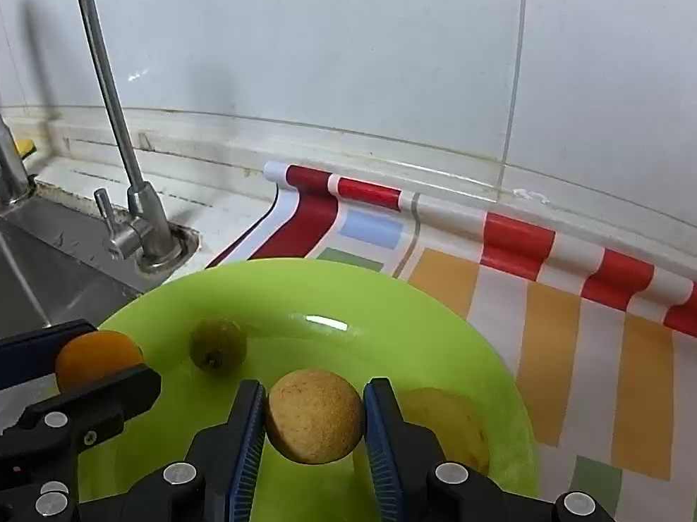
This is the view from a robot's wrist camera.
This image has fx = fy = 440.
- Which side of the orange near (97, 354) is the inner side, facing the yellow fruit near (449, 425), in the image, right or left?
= right
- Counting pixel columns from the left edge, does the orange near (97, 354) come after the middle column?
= no
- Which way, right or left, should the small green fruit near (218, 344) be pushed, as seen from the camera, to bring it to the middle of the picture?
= right
